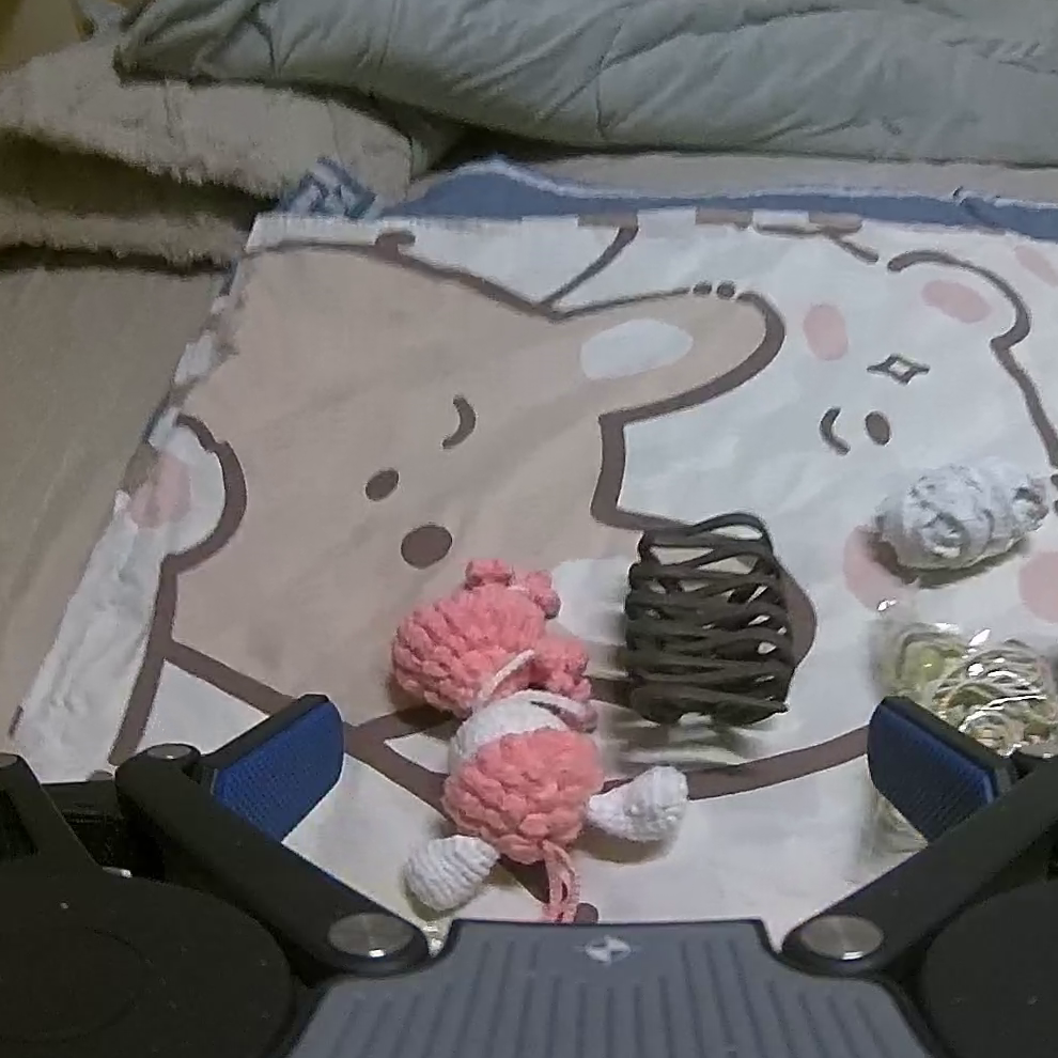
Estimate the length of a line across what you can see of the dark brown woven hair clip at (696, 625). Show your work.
Physical size ≈ 6.5 cm
Endpoints: (621, 636), (792, 612)
Size in pixels = √((792 - 621)² + (636 - 612)²) = 173 px
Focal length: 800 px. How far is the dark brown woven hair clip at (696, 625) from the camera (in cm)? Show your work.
Depth = focal length × physical size / size in pixels = 800 × 6.5 / 173 = 30.1 cm
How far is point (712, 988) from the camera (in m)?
0.055
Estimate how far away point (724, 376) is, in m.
0.436
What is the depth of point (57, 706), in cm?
28.3
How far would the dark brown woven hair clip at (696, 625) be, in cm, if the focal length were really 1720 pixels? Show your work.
Depth = focal length × physical size / size in pixels = 1720 × 6.5 / 173 = 64.6 cm
